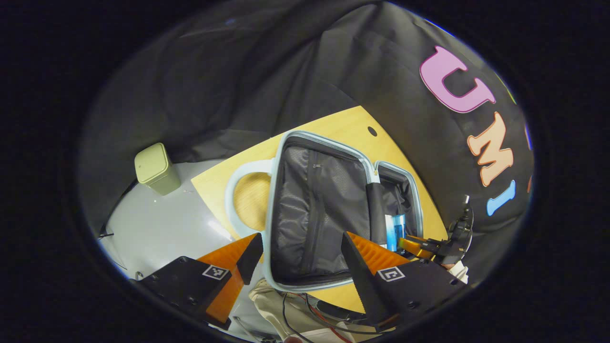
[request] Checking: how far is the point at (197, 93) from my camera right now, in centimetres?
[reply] about 41.5 centimetres
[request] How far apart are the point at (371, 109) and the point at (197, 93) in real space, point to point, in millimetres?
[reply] about 800 millimetres
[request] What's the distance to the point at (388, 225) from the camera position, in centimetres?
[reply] about 36.6 centimetres
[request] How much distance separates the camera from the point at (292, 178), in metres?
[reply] about 0.269 metres
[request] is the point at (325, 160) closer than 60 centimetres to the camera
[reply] yes
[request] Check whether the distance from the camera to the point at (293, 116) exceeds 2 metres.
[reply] no
